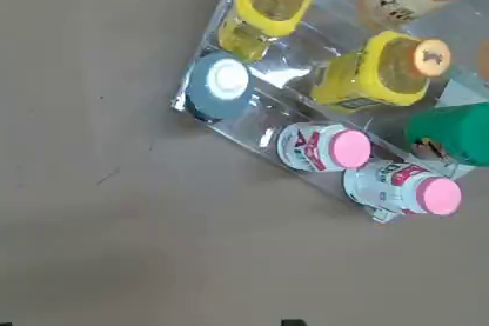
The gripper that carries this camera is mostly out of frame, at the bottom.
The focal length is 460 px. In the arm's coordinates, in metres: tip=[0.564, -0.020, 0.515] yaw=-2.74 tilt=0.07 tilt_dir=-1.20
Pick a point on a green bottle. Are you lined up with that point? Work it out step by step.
Green bottle: pixel (482, 132)
Where the gripper would land: (172, 186)
Offset right in the image ~ 0.305 m
Offset up in the image ~ 0.073 m
Image right, in the arm's axes = (cos(yaw), sin(yaw)) = (cos(-2.74), sin(-2.74)) = (-0.920, -0.391)
Image up, in the arm's axes = (-sin(yaw), cos(yaw)) = (0.391, -0.920)
Move = offset right * image right + offset up * image up = 0.305 * (-0.920, -0.391) + 0.073 * (0.391, -0.920) = (-0.252, -0.186) m
Target = tip + move = (0.564, -0.020) + (-0.252, -0.186) = (0.312, -0.206) m
Distance to move = sqrt((-0.252)**2 + (-0.186)**2) = 0.313 m
Lined up (within 0.02 m)? 0.313 >= 0.02, so no
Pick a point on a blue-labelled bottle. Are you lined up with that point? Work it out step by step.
Blue-labelled bottle: pixel (216, 86)
Where the gripper would land: (172, 186)
Offset right in the image ~ 0.046 m
Offset up in the image ~ 0.117 m
Image right, in the arm's axes = (cos(yaw), sin(yaw)) = (cos(-2.74), sin(-2.74)) = (-0.920, -0.391)
Image up, in the arm's axes = (-sin(yaw), cos(yaw)) = (0.391, -0.920)
Move = offset right * image right + offset up * image up = 0.046 * (-0.920, -0.391) + 0.117 * (0.391, -0.920) = (0.003, -0.126) m
Target = tip + move = (0.564, -0.020) + (0.003, -0.126) = (0.567, -0.146) m
Distance to move = sqrt(0.003**2 + (-0.126)**2) = 0.126 m
Lined up (within 0.02 m)? 0.126 >= 0.02, so no
